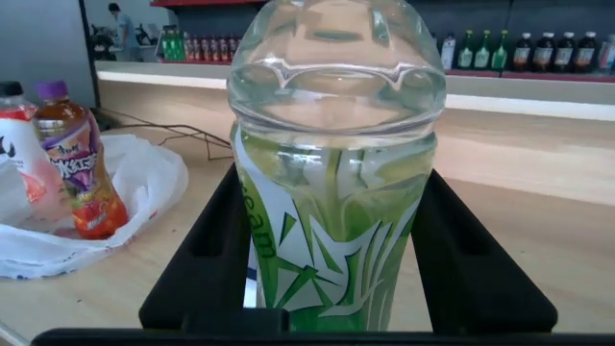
Q: So how far away from us is pixel (348, 234) in this picture? Roughly is fine.
A: Pixel (348, 234) sits about 4 in away.
Q: Estimate the real-world distance between pixel (348, 234) and pixel (220, 128). Roughly is fine.
A: Best guess: 28 in.
Q: Pixel (460, 17) is how far from pixel (322, 196)? Roughly is fine.
A: It comes to 82 in.
Q: Let me know the depth of pixel (504, 42). Roughly is fine.
A: It's roughly 65 in from the lens.
Q: What is the direct line distance between pixel (487, 257) and pixel (504, 42)? Roughly is fine.
A: It comes to 77 in.
Q: How far back from the lens is pixel (308, 217)? Roughly is fine.
A: It's roughly 4 in from the lens.
Q: what depth is pixel (487, 257) at
Roughly is fine.
A: About 3 in from the camera.
